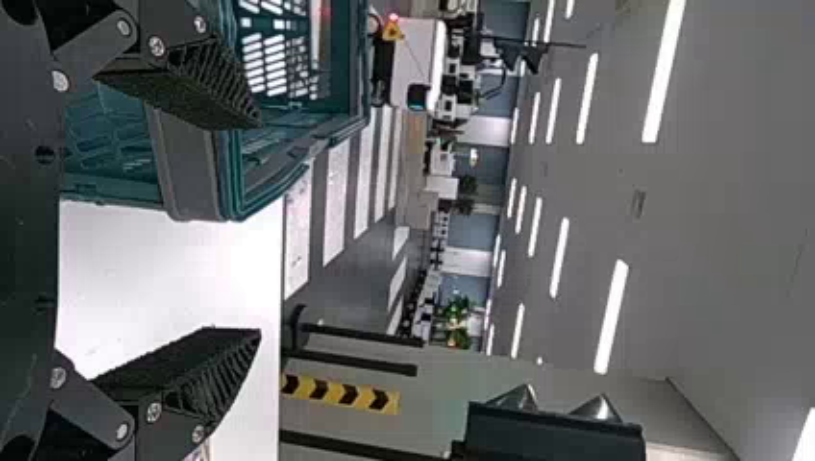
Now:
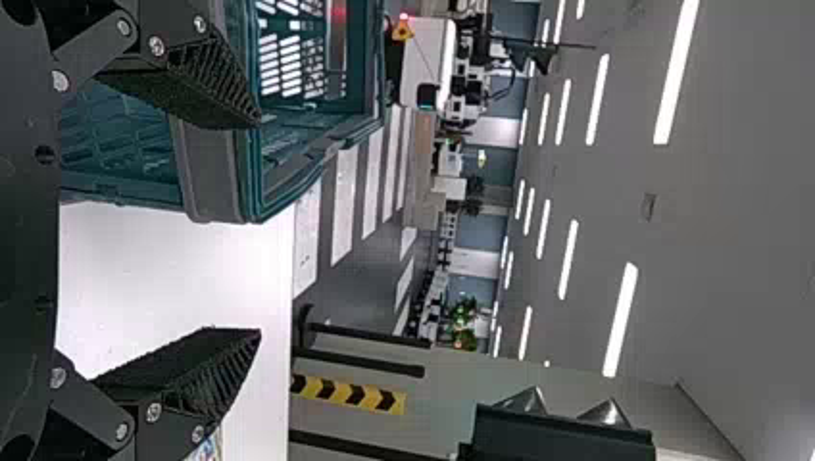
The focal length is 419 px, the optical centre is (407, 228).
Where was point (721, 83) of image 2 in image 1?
[708, 81]
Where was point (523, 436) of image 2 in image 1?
[515, 433]
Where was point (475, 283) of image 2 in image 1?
[468, 282]
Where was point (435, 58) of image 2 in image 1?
[425, 58]
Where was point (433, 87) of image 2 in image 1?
[423, 87]
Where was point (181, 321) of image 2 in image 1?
[169, 321]
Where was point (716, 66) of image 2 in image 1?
[702, 64]
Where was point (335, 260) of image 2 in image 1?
[327, 260]
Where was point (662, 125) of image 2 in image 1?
[650, 123]
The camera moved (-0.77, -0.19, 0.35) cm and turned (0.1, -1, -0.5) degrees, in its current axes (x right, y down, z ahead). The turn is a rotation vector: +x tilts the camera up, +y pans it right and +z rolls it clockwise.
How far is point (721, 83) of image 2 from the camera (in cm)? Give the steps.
In image 1: (708, 81)
Lens distortion: small
With the camera's turn undone = (708, 81) rotated by (-0.1, 1, 0.5) degrees = (720, 83)
Parallax in x = 720 - 721 = -1 px, too small to triangulate
Depth by eye: about 297.7 cm
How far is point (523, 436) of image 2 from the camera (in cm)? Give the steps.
In image 1: (515, 433)
Lens distortion: small
With the camera's turn undone = (515, 433) rotated by (-0.1, 1, 0.5) degrees = (521, 436)
Parallax in x = 521 - 523 = -2 px, too small to triangulate
Depth by eye: about 170.4 cm
